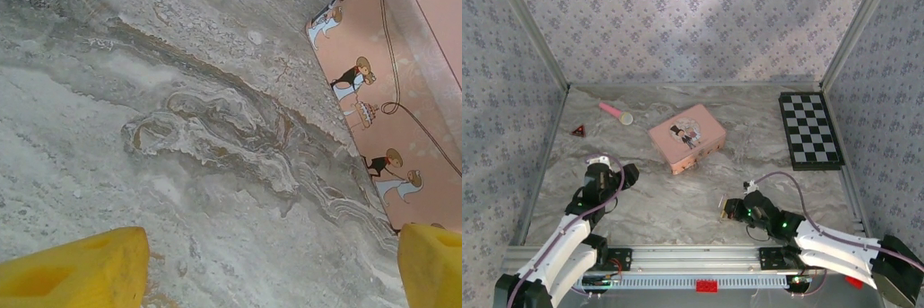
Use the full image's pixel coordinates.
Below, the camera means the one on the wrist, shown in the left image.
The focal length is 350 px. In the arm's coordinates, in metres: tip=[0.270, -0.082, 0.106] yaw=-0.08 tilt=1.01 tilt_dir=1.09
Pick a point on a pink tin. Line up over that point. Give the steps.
Pink tin: pixel (442, 76)
Spot straight below the gripper: (162, 256)
Offset right in the image ≈ 0.109 m
Offset up in the image ≈ 0.088 m
Image right, in the arm's axes = (cos(yaw), sin(yaw)) = (cos(-0.08), sin(-0.08)) = (0.997, -0.080)
Image up, in the arm's axes = (-sin(yaw), cos(yaw)) = (0.080, 0.997)
Move = offset right × image right + offset up × image up = 0.109 × (0.997, -0.080) + 0.088 × (0.080, 0.997) = (0.116, 0.079) m
New position = tip + move = (0.270, -0.082) + (0.116, 0.079) = (0.386, -0.003) m
Length of the move = √(0.116² + 0.079²) = 0.140 m
Lined up before moving (within 0.02 m)? 0.140 ≥ 0.02, so no
